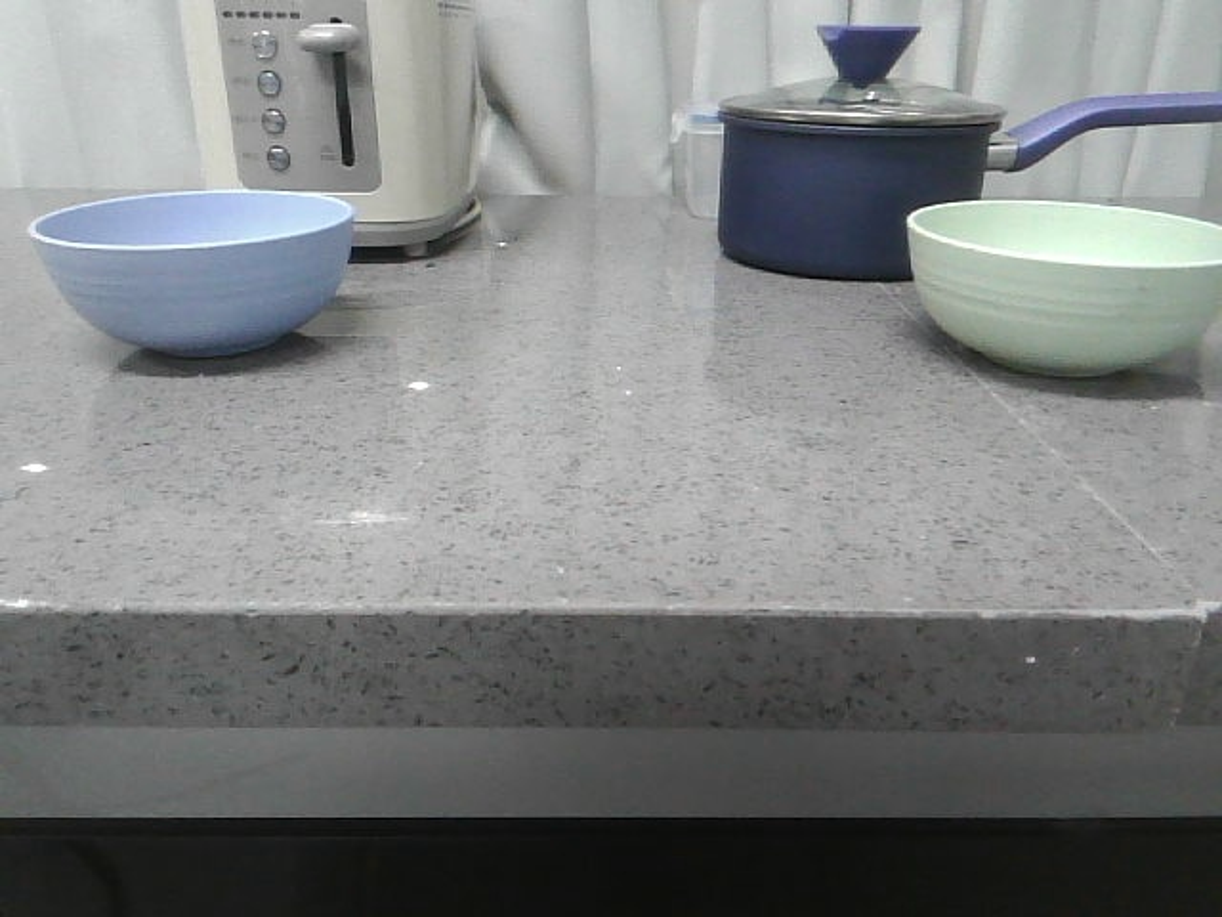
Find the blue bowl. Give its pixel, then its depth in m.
(188, 274), 0.371 m
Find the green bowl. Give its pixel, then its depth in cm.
(1045, 287), 35.5 cm
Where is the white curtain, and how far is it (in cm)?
(573, 96), 83.7 cm
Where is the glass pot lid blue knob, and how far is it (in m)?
(867, 52), 0.551 m
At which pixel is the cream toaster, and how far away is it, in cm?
(365, 107), 54.3 cm
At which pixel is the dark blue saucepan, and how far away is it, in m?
(804, 201), 0.533 m
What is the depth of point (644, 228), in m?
0.836
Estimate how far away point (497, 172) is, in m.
0.881
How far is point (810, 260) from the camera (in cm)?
54.3
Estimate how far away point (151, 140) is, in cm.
81.5
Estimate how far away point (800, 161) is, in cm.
52.9
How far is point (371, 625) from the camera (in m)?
0.245
